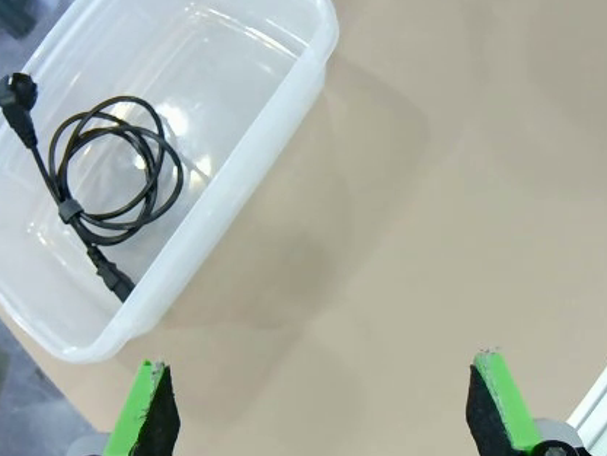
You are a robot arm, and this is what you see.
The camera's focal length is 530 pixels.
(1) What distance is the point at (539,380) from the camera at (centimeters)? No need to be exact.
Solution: 40 cm
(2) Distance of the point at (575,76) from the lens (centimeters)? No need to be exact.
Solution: 44 cm
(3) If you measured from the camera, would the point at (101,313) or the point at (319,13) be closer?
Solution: the point at (319,13)
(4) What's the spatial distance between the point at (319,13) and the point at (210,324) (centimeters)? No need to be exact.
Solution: 27 cm
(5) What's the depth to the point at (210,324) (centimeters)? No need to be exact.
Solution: 45 cm
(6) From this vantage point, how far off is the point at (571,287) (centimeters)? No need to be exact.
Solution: 41 cm
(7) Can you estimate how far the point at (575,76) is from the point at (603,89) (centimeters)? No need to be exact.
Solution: 3 cm
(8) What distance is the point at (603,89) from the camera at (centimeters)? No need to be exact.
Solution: 43 cm
